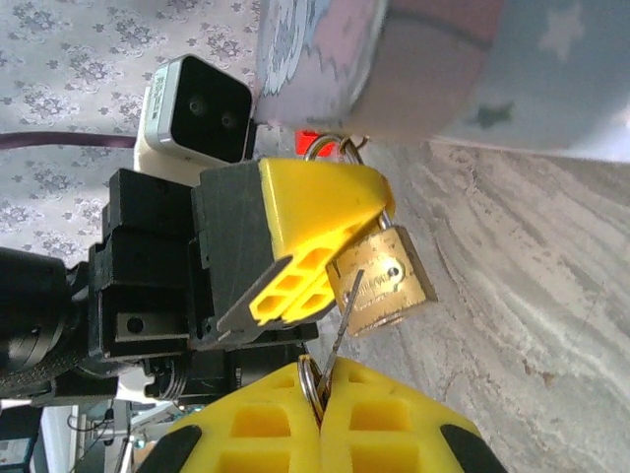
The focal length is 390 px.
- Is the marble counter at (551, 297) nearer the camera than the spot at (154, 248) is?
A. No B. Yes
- B. Yes
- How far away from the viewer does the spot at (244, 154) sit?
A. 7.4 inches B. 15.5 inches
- A. 7.4 inches
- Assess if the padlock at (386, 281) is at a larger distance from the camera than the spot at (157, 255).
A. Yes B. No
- B. No
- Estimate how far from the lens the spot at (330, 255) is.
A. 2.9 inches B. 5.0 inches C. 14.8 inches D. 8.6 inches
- B. 5.0 inches
